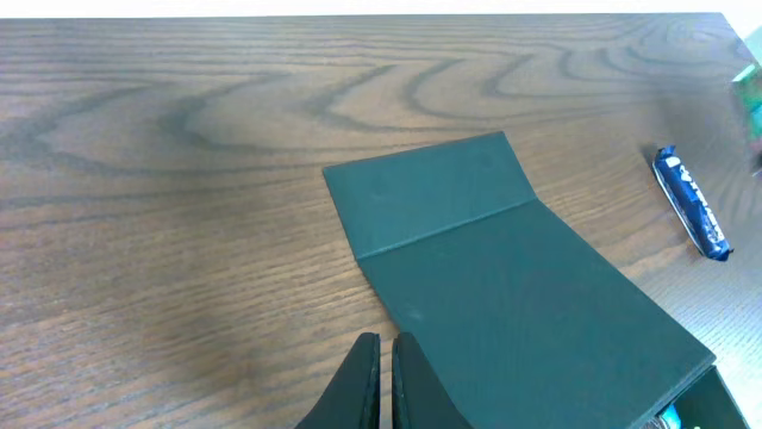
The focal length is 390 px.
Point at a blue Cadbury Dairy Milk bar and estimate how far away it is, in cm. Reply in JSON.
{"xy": [673, 176], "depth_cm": 45.5}
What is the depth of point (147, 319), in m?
0.23
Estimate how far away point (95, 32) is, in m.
0.28
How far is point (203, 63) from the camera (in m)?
0.30
